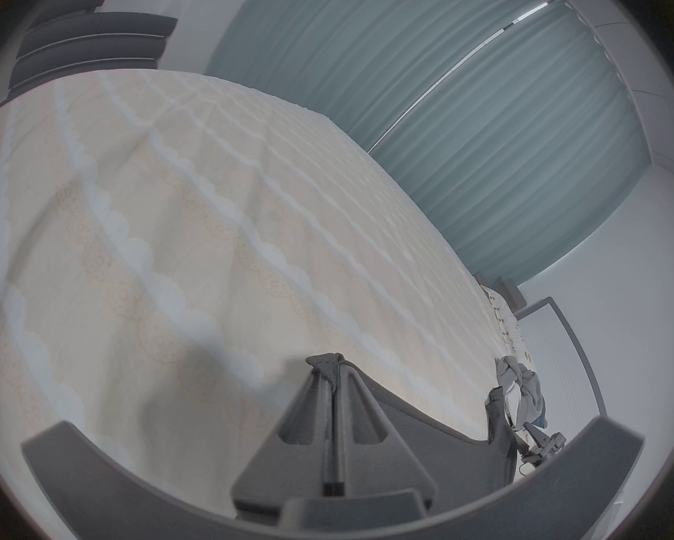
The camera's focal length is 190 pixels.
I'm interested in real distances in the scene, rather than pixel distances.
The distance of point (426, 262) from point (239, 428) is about 46.6 centimeters.
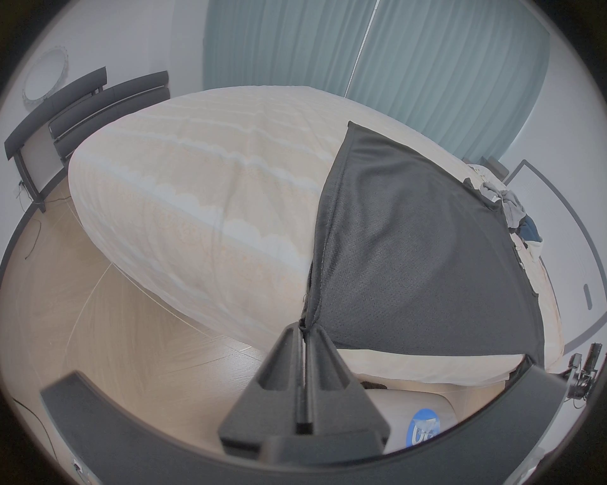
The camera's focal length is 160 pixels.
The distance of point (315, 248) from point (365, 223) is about 5.3 centimeters.
